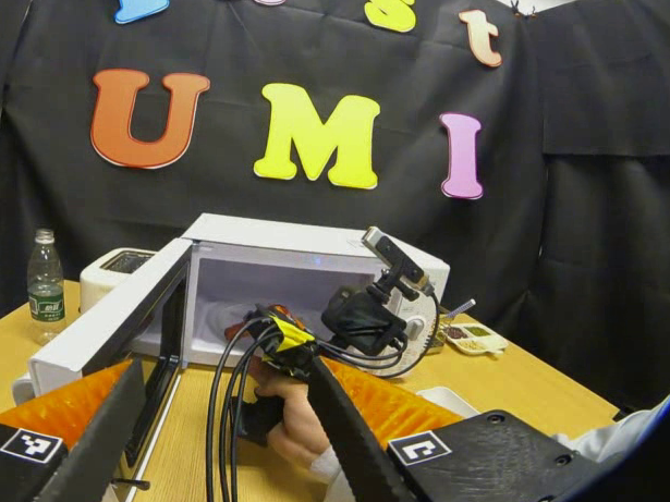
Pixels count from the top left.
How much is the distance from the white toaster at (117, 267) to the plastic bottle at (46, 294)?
0.127 meters
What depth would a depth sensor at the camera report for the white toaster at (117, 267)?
0.465 meters
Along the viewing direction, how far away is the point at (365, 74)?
0.871 meters
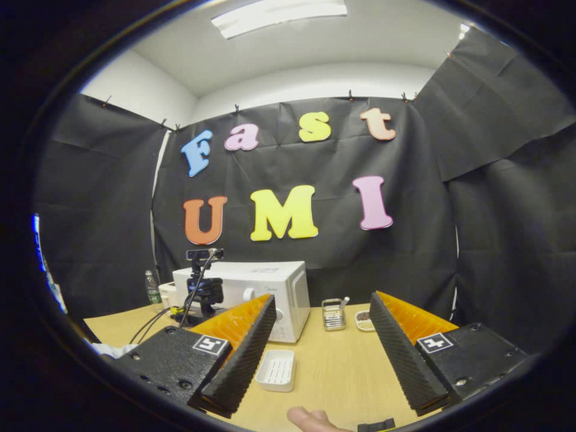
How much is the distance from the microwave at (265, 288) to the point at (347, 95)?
1.408 meters
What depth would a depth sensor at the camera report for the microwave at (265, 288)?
0.490 meters
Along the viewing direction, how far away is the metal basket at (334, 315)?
0.587 meters
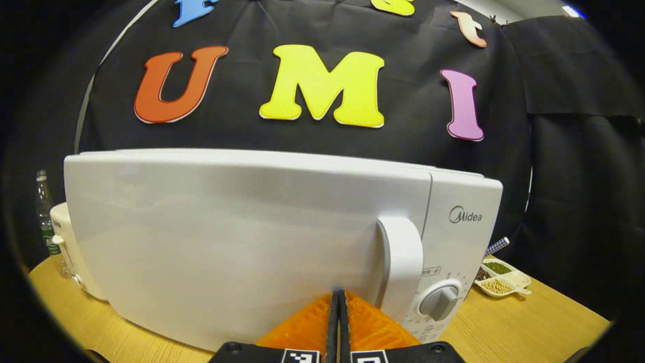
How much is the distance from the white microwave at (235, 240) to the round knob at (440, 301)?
0.144 meters
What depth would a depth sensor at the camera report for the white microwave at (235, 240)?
0.111 meters
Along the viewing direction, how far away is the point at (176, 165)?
0.104 meters
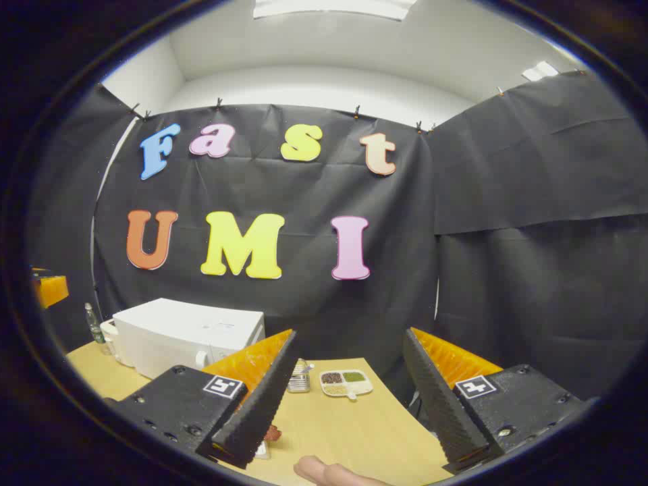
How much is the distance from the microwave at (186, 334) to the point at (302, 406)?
0.384 meters
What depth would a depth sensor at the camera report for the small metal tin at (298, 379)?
0.562 meters
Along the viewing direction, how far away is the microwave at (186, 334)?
0.403 meters
